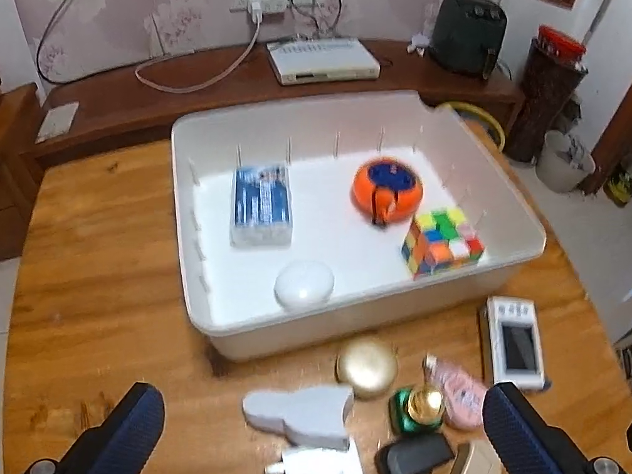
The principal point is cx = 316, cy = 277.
Operator: Estimate where the orange tape reel is relative to the camera in 3D, returning x, y, z in cm with axes x forward, y left, z up.
Robot: 38.2, -6.8, 9.0
Operator: What is the camera-relative position of the black plug, in cm, with the axes x forward, y left, z up?
Robot: 26.3, -7.1, -13.7
